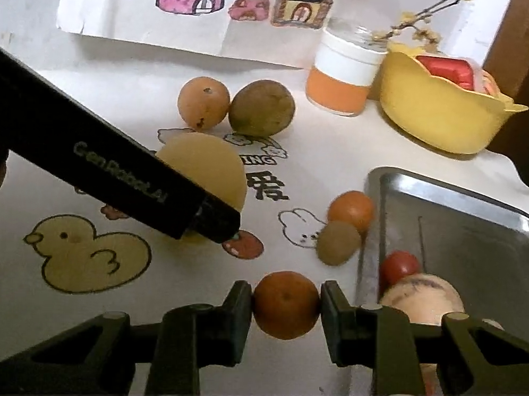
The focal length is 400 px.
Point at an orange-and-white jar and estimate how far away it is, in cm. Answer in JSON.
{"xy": [348, 59], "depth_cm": 43.8}
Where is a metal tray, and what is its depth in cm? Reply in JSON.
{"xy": [507, 269], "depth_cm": 30.0}
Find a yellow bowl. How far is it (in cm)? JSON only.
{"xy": [454, 118], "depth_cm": 43.8}
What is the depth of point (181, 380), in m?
0.063
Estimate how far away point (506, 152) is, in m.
0.631
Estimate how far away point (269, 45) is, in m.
0.451
